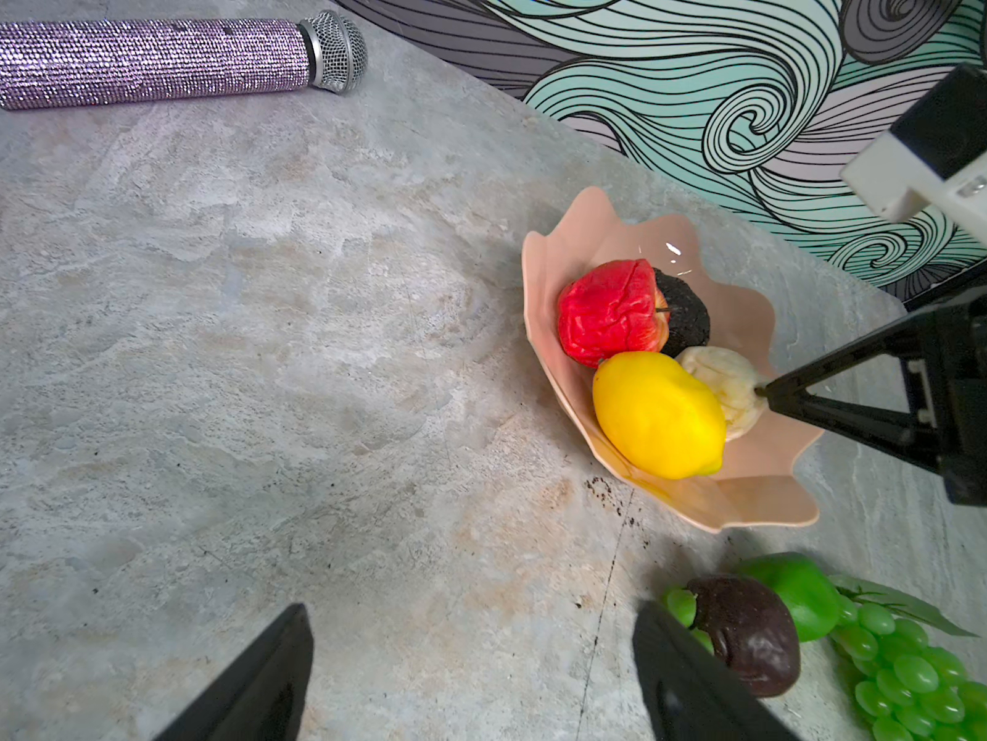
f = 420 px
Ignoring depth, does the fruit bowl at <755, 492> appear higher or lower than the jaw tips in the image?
In the image, the fruit bowl at <755, 492> appears higher than the jaw tips.

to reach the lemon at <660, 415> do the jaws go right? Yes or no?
Yes

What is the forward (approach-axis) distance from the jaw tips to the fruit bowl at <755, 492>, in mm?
Close to 152 mm.

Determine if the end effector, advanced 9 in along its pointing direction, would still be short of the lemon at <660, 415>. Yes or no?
No

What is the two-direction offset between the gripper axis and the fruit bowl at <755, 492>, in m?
You'd move 0.190 m right and 0.097 m down.

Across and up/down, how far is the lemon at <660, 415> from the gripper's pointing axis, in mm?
Shift 112 mm right and 38 mm down.

